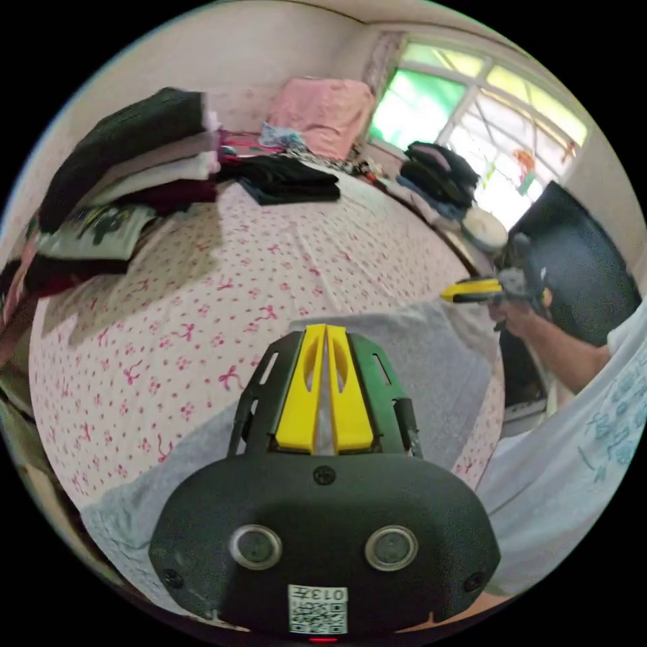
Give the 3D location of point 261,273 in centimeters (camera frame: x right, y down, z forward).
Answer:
(-14.6, -11.8, 39.0)

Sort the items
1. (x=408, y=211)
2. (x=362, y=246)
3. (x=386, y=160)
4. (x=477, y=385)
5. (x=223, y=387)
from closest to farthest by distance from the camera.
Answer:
1. (x=223, y=387)
2. (x=477, y=385)
3. (x=362, y=246)
4. (x=408, y=211)
5. (x=386, y=160)

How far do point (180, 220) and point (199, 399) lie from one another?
0.515 meters

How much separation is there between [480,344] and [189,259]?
895 mm

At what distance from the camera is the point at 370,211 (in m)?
0.741

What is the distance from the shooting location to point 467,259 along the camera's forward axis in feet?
2.771

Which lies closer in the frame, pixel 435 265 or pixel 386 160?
pixel 435 265

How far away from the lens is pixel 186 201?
36.4cm

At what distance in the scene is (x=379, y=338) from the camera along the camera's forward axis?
360mm

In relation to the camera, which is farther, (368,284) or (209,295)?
(368,284)

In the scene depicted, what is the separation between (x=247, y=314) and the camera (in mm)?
334

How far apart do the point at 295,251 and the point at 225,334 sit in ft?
0.905

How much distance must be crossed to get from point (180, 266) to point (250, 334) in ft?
0.805

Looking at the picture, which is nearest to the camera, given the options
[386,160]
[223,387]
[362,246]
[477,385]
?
[223,387]

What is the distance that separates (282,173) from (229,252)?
0.409m

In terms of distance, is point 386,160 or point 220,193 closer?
point 220,193

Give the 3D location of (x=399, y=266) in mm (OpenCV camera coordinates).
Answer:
(233, -200, 574)

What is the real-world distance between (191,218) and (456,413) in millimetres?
864

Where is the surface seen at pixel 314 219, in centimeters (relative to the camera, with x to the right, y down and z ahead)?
(-4.4, -35.7, 56.5)

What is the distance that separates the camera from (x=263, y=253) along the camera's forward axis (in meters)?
0.422

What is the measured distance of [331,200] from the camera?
0.677 m

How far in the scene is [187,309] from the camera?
0.299 meters

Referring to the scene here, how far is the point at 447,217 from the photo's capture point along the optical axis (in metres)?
0.888
